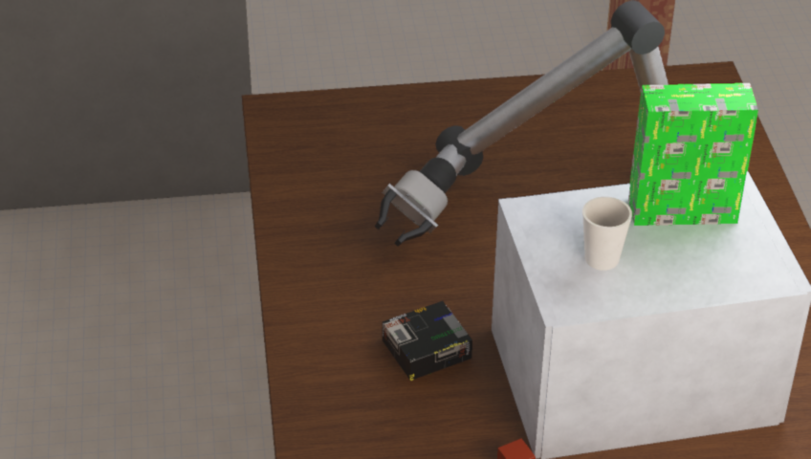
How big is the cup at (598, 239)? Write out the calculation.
Physical span: about 9.9 cm
Edges: (591, 266), (611, 197)
Apparent span = sqrt((611 - 591)^2 + (266 - 197)^2) = 72 px
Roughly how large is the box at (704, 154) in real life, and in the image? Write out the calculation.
Physical span: about 16.0 cm
Edges: (633, 154), (750, 154)
Apparent span = 750 - 633 = 117 px
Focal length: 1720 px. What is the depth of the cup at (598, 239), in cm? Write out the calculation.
Depth = focal length * physical span / apparent span = 1720 * 9.9 / 72 = 236.5 cm
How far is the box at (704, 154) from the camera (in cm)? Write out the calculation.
Depth = focal length * physical span / apparent span = 1720 * 16.0 / 117 = 235.2 cm
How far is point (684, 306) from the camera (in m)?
2.342
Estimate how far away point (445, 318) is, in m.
2.639
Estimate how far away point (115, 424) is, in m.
3.428
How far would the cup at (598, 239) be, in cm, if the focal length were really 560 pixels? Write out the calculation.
Depth = focal length * physical span / apparent span = 560 * 9.9 / 72 = 77.0 cm
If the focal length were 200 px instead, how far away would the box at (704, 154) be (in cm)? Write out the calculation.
Depth = focal length * physical span / apparent span = 200 * 16.0 / 117 = 27.4 cm
